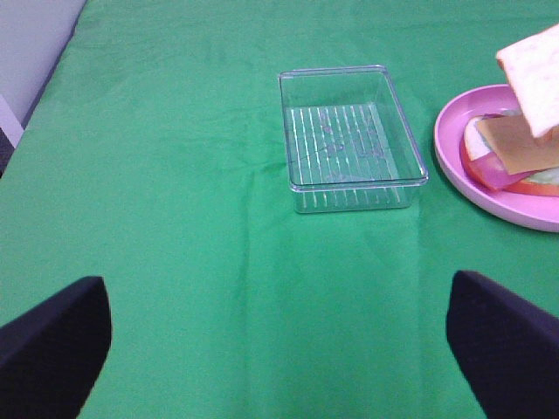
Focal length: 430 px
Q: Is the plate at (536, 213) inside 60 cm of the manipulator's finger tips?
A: Yes.
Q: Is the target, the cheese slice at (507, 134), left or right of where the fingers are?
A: Right.
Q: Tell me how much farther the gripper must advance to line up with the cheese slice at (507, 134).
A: 36.2 cm.
